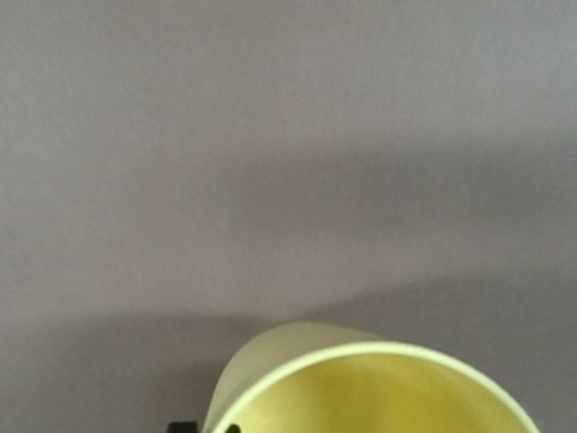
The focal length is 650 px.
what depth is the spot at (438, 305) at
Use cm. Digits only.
23.2

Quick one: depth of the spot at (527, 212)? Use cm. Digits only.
23.2

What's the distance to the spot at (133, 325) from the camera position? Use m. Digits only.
0.219

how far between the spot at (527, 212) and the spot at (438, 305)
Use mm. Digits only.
45

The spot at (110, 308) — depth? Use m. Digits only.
0.217

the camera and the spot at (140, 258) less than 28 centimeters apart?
Yes

